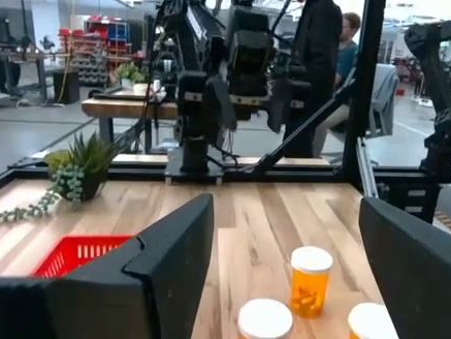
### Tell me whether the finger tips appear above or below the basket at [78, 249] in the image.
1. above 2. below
1. above

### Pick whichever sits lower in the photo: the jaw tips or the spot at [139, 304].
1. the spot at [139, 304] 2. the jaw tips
1. the spot at [139, 304]

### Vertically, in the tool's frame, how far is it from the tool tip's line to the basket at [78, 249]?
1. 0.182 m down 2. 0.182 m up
1. 0.182 m down

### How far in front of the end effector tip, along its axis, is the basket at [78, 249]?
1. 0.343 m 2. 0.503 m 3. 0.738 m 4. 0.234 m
4. 0.234 m

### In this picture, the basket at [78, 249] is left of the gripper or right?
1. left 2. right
1. left

